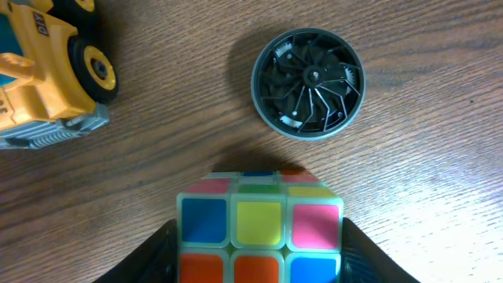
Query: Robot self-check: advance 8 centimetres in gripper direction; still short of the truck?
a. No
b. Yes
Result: a.
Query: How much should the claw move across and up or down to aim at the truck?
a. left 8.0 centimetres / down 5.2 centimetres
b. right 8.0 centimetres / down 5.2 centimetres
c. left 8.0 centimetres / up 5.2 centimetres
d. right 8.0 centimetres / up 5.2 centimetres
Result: c.
